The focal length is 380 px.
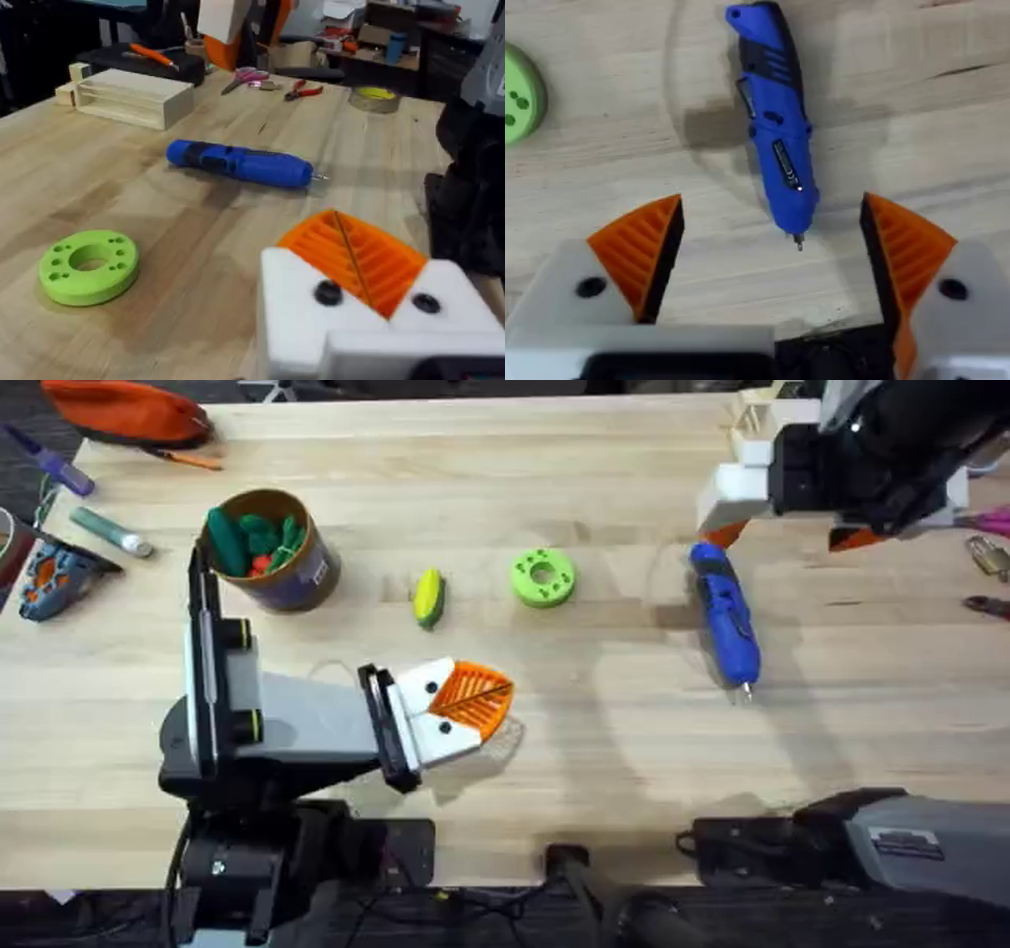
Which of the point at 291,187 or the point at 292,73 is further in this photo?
the point at 292,73

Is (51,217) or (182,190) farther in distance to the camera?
(182,190)

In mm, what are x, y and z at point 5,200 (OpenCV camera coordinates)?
(-301, 12, 460)

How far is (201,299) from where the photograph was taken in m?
0.355

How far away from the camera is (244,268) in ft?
1.291

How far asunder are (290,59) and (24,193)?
1.432 metres

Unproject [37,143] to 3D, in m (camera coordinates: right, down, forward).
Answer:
(-0.333, -0.072, 0.586)

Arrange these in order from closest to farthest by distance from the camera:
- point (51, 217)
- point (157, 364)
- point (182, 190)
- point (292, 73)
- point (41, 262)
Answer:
1. point (157, 364)
2. point (41, 262)
3. point (51, 217)
4. point (182, 190)
5. point (292, 73)

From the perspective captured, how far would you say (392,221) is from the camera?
0.486 meters

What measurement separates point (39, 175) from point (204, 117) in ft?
1.014

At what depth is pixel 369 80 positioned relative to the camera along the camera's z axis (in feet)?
7.550

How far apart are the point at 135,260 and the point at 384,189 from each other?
359 mm

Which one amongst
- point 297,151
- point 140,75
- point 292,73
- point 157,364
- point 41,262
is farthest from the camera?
point 292,73

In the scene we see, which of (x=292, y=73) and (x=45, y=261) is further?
(x=292, y=73)

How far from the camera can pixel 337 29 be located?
2355 mm

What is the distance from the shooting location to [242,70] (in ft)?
3.165

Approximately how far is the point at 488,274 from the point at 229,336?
28.8 cm

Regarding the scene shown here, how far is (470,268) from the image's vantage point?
417 millimetres

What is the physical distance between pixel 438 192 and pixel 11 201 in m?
0.534

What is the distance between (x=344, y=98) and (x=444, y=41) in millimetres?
670

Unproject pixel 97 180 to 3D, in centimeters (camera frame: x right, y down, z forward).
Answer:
(-20.8, -1.2, 50.9)

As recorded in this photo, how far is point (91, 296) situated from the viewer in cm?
32.9

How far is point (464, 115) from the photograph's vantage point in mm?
405
